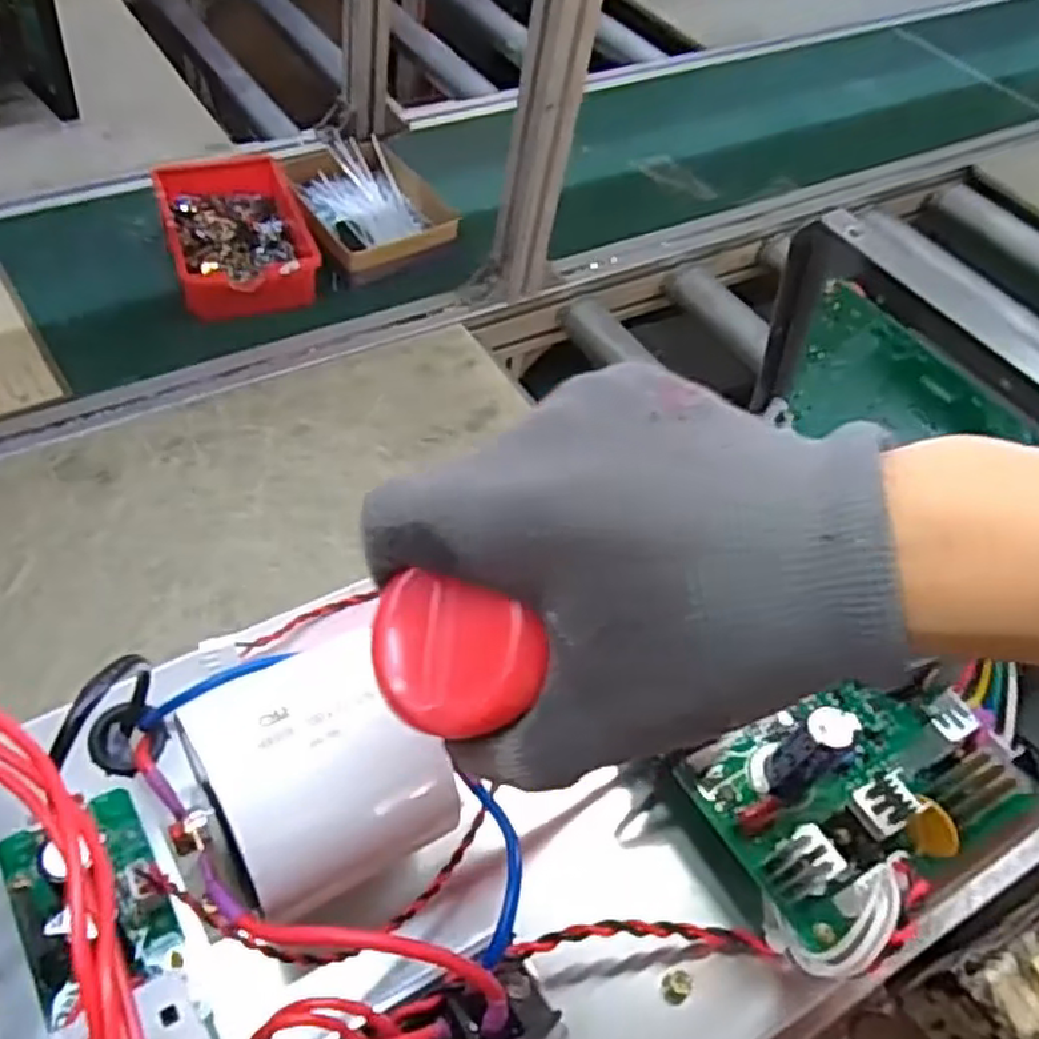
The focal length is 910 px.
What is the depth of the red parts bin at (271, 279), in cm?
92.4
